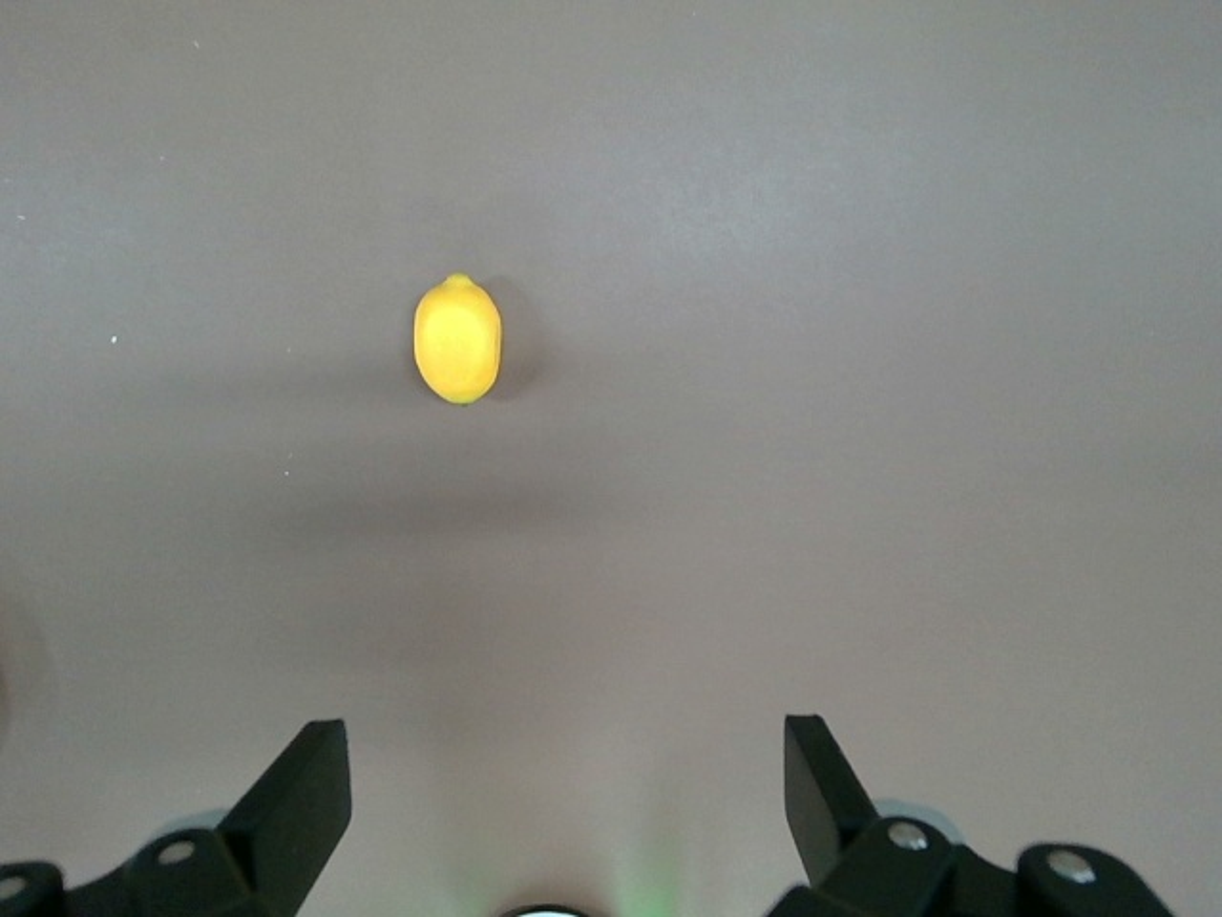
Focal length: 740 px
The lemon is how far from the camera (inches)? No need to be exact.
20
Grasp planning: width of the lemon (inches)? No need to be exact.
2
